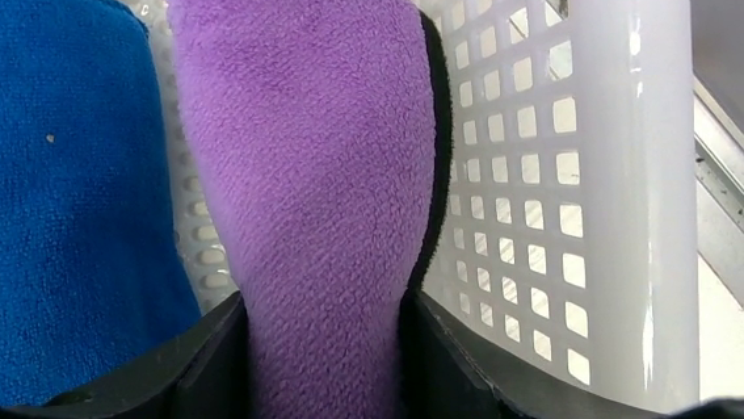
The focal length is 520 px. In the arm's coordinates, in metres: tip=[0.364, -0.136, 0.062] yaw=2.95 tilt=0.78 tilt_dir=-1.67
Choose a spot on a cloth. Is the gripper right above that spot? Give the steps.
Cloth: pixel (45, 277)
Going straight down, the gripper lands at: (329, 302)
Error right in the image ≈ -0.071 m
Error up in the image ≈ 0.011 m
Image right, in the arm's axes = (cos(yaw), sin(yaw)) = (cos(2.95), sin(2.95)) = (-0.982, 0.190)
Image up, in the arm's axes = (-sin(yaw), cos(yaw)) = (-0.190, -0.982)
Move = error right * image right + error up * image up = -0.071 * (-0.982, 0.190) + 0.011 * (-0.190, -0.982) = (0.068, -0.024) m
New position = tip + move = (0.364, -0.136) + (0.068, -0.024) = (0.432, -0.160) m
Distance to move = sqrt(0.068^2 + (-0.024)^2) = 0.072 m
Lined up (within 0.02 m)? 0.072 >= 0.02, so no
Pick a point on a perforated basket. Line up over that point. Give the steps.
Perforated basket: pixel (567, 252)
Going straight down, the gripper lands at: (329, 302)
Error right in the image ≈ 0.054 m
Error up in the image ≈ 0.020 m
Image right, in the arm's axes = (cos(yaw), sin(yaw)) = (cos(2.95), sin(2.95)) = (-0.982, 0.190)
Image up, in the arm's axes = (-sin(yaw), cos(yaw)) = (-0.190, -0.982)
Move = error right * image right + error up * image up = 0.054 * (-0.982, 0.190) + 0.020 * (-0.190, -0.982) = (-0.057, -0.009) m
New position = tip + move = (0.364, -0.136) + (-0.057, -0.009) = (0.307, -0.145) m
Distance to move = sqrt((-0.057)^2 + (-0.009)^2) = 0.058 m
Lined up before moving (within 0.02 m)? 0.058 >= 0.02, so no
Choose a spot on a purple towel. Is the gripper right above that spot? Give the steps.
Purple towel: pixel (305, 88)
Going straight down, the gripper lands at: (329, 302)
Error right in the image ≈ 0.000 m
Error up in the image ≈ 0.054 m
Image right, in the arm's axes = (cos(yaw), sin(yaw)) = (cos(2.95), sin(2.95)) = (-0.982, 0.190)
Image up, in the arm's axes = (-sin(yaw), cos(yaw)) = (-0.190, -0.982)
Move = error right * image right + error up * image up = 0.000 * (-0.982, 0.190) + 0.054 * (-0.190, -0.982) = (-0.010, -0.053) m
New position = tip + move = (0.364, -0.136) + (-0.010, -0.053) = (0.354, -0.189) m
Distance to move = sqrt((-0.010)^2 + (-0.053)^2) = 0.054 m
Lined up (within 0.02 m)? 0.054 >= 0.02, so no
